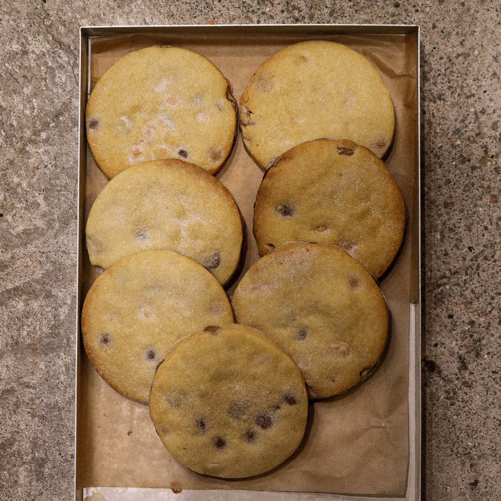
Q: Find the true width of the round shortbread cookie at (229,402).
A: 8.5 cm
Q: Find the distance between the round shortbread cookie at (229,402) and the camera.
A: 39.9 cm
